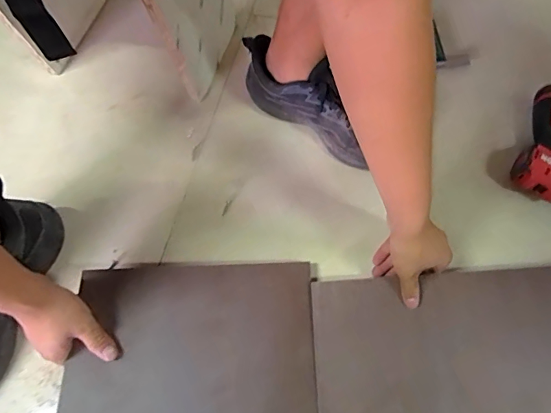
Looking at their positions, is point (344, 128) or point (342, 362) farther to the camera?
point (344, 128)

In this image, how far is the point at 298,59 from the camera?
0.563 m

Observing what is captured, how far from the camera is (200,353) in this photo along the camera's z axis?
1.834 feet

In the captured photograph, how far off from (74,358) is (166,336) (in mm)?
107

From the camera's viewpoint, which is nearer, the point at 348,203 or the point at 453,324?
the point at 453,324

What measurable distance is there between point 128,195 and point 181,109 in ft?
0.558

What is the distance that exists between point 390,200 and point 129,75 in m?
0.590

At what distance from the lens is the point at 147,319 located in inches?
22.46

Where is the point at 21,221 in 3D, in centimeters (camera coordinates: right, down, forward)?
(-33.5, 1.8, 61.0)

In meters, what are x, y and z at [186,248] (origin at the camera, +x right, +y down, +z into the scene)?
(-0.128, 0.061, 0.644)

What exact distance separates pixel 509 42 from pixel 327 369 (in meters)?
1.020

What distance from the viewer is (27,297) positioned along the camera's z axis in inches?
18.44

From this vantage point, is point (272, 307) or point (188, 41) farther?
point (188, 41)

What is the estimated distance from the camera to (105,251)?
0.661 metres

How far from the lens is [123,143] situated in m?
0.754

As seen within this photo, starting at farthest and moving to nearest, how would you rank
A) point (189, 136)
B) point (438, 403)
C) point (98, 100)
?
point (98, 100)
point (189, 136)
point (438, 403)

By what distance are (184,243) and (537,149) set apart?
0.533 m

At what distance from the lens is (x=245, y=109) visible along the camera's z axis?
0.733m

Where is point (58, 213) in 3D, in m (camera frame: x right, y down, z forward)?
(-0.324, 0.009, 0.686)

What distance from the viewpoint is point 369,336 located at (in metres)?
0.545

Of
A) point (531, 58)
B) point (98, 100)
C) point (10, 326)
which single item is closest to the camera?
point (10, 326)

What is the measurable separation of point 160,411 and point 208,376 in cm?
6.5

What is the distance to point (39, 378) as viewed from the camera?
1.961 ft
